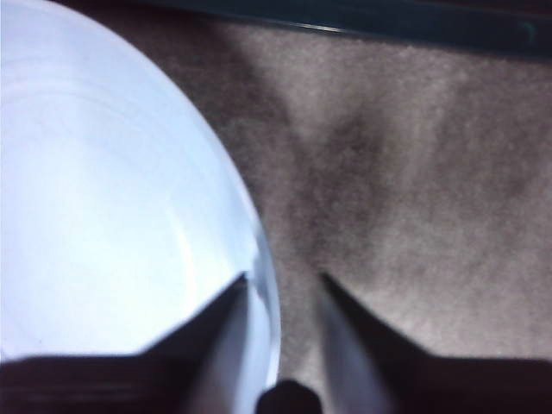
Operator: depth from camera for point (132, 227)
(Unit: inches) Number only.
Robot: 6
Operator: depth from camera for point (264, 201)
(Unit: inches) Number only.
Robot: 5
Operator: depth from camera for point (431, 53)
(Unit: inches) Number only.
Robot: 4
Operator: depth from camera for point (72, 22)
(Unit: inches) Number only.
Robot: 5
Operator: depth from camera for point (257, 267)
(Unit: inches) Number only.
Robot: 5
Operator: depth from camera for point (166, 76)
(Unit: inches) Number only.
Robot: 5
